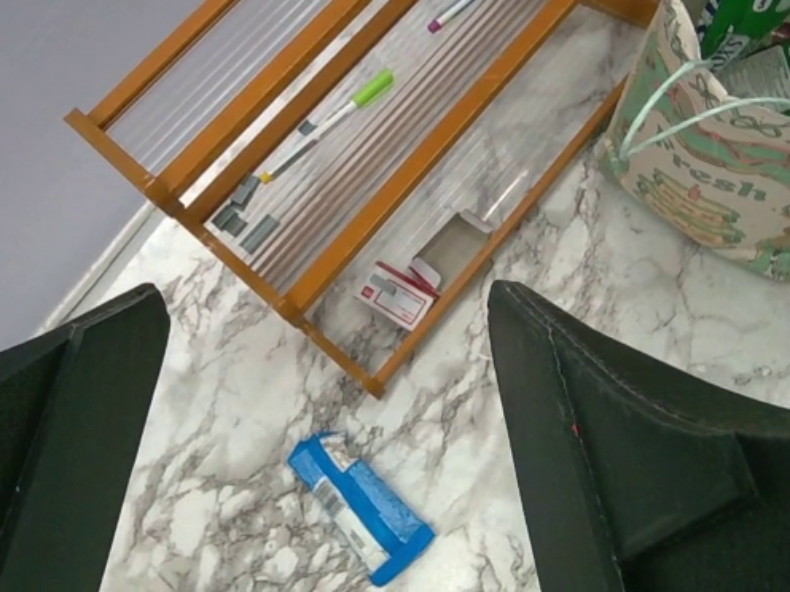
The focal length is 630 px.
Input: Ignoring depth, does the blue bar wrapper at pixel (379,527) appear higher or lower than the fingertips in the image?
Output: lower
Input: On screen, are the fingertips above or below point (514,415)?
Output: above
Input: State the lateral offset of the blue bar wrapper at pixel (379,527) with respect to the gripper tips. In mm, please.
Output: 27 to the right
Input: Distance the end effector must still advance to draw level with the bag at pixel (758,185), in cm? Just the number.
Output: 19.3
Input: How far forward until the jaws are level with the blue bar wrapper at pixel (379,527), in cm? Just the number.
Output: 4.8
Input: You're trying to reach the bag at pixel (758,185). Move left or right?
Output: right
